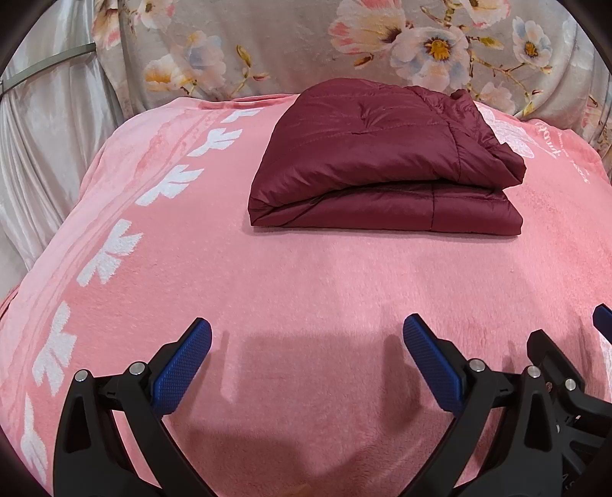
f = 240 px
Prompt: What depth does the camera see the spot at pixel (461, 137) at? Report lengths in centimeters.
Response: 14.2 cm

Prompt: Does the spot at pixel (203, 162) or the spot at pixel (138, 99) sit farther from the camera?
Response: The spot at pixel (138, 99)

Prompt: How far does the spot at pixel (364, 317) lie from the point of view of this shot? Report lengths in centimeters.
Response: 13.2 cm

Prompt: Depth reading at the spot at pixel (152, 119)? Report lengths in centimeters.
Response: 45.3 cm

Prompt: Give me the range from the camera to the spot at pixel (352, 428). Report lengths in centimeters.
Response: 8.8 cm

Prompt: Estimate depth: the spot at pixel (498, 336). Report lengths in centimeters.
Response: 10.2 cm

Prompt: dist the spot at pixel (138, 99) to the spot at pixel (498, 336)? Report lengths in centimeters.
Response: 91.1 cm

